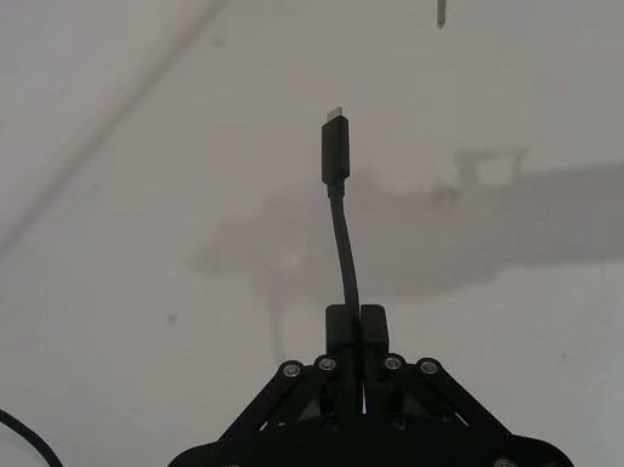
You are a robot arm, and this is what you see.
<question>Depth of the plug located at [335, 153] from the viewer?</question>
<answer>about 7.5 in</answer>
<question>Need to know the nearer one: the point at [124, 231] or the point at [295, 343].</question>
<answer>the point at [295, 343]</answer>
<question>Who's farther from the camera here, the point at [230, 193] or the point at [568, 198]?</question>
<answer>the point at [230, 193]</answer>
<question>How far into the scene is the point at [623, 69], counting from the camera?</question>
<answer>about 12.3 in</answer>
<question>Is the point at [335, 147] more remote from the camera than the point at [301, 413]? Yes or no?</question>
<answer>yes</answer>
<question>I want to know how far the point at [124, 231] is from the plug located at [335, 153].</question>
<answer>about 8.9 in</answer>
